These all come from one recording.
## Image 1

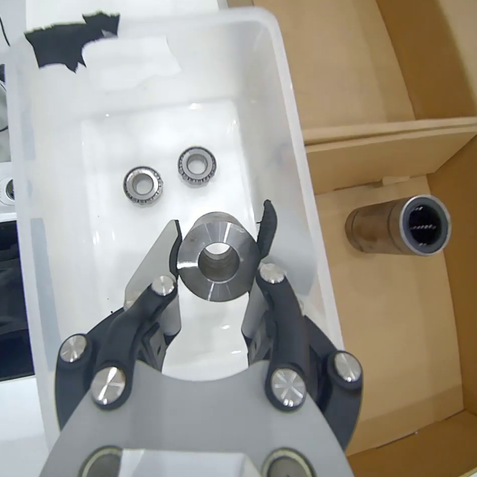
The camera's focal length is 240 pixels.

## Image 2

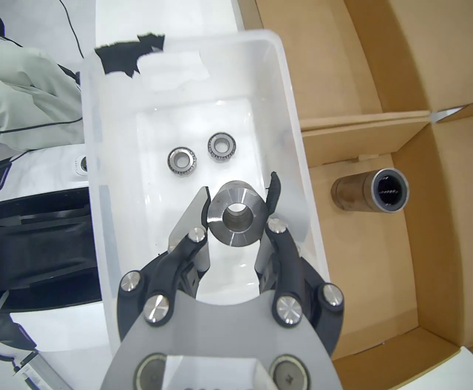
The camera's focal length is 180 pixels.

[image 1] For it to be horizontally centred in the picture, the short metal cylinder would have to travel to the left.
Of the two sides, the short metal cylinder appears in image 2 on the right.
